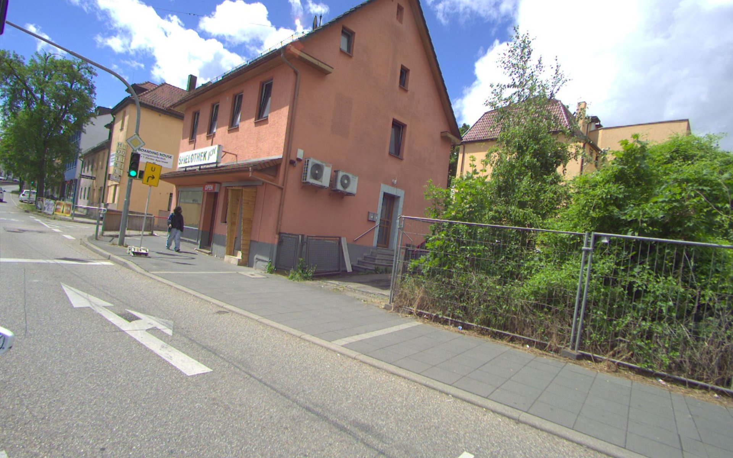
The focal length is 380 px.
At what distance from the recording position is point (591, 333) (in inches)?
233

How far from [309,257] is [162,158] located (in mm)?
22886

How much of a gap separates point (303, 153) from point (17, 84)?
3683 centimetres

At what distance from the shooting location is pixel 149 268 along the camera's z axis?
30.9 feet

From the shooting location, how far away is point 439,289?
7574 millimetres

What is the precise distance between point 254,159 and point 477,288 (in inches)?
353

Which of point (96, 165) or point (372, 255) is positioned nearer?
point (372, 255)

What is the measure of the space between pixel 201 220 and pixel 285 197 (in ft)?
19.4

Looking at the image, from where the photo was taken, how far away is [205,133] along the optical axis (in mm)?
16233

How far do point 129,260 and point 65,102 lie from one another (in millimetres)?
30615

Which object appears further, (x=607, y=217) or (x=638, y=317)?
(x=607, y=217)

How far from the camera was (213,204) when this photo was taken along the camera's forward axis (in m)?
15.6

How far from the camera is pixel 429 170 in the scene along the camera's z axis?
16634 millimetres

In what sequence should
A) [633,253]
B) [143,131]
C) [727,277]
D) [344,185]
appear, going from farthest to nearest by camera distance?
1. [143,131]
2. [344,185]
3. [633,253]
4. [727,277]

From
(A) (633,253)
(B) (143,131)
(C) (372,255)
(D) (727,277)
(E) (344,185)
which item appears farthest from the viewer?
(B) (143,131)

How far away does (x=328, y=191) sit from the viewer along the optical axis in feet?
41.9

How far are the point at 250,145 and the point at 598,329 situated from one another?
453 inches

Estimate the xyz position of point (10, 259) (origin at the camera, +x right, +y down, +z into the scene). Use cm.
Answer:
(-818, 45, 861)

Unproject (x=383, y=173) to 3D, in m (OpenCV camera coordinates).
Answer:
(0.57, -2.44, 14.61)

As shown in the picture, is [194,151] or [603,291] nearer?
[603,291]

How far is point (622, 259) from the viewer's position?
6.22 metres

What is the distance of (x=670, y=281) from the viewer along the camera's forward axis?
5.61 meters

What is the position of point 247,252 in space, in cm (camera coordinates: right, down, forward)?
(-395, 42, 1235)
